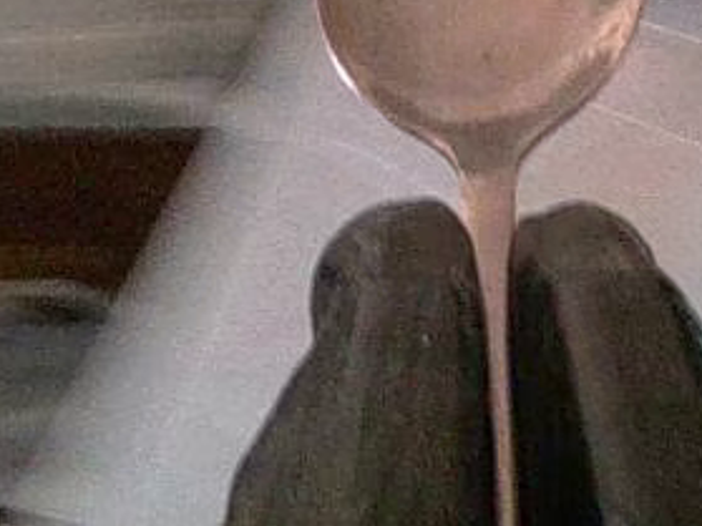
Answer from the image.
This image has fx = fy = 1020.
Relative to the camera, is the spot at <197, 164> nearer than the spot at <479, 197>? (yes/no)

No.

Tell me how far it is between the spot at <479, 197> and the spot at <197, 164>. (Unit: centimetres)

Close to 33.0 cm.

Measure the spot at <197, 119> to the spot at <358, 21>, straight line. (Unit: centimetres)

Best guess: 30.0 cm.

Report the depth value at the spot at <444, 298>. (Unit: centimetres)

The camera is 7.8 cm from the spot at <444, 298>.

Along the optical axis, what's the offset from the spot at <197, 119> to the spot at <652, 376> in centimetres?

About -34.7 cm.

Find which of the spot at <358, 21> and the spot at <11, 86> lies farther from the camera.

It would be the spot at <11, 86>.

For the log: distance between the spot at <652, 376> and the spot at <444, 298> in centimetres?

Approximately 1.7 cm.

